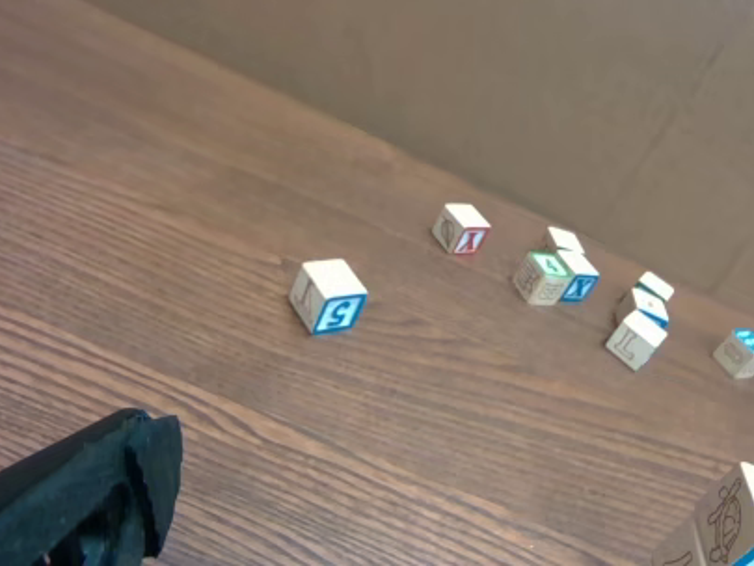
For alignment with the pale wooden cube at x=330, y=295, the direction of travel is left.
The lateral correction needed for the whitish cube at x=544, y=276 is to the right.
The remaining forward travel before the fingers are even with the whitish cube at x=544, y=276 is 33.5 centimetres.
Projected onto the approach axis, the distance from the fingertips to the pale wooden cube at x=330, y=295 comes to 21.6 centimetres.
